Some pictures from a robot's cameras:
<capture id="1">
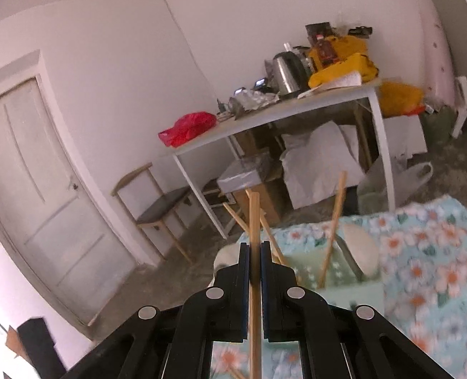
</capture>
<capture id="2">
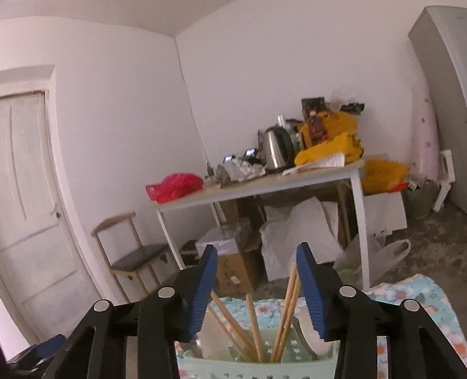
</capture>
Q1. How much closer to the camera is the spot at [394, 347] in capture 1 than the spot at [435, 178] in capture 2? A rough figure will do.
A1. 120 cm

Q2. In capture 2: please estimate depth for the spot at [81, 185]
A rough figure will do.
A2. 135 cm

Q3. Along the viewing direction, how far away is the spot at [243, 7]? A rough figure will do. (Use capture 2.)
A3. 183 cm

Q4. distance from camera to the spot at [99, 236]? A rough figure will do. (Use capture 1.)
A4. 155 cm

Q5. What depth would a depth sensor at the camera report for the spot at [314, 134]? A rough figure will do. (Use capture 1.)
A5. 130 cm

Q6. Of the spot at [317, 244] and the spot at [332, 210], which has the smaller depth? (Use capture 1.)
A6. The spot at [317, 244]

